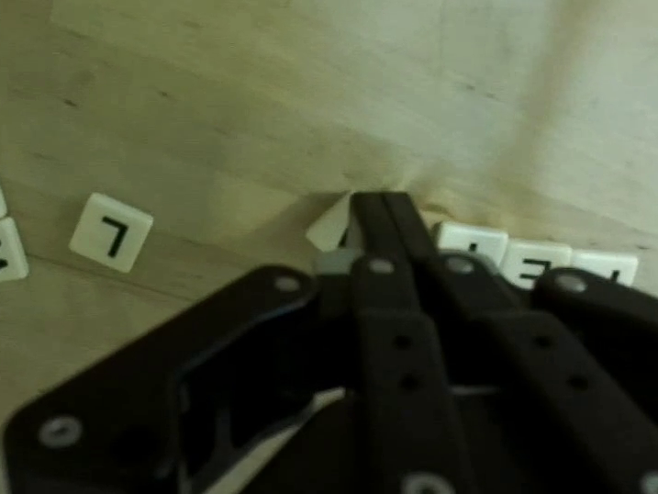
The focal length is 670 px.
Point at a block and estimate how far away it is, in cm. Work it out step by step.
Position in the image: (114, 225)
Opposite edges: (80, 219), (141, 246)
Span in pixels = √((141 − 80)² + (246 − 219)²) = 67 px
Actual span ≈ 1.8 cm
Distance = focal length × actual span ÷ span in pixels = 670 × 1.8 ÷ 67 = 18.0 cm
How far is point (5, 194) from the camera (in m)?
0.188
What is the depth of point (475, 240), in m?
0.185
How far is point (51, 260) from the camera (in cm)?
19.5
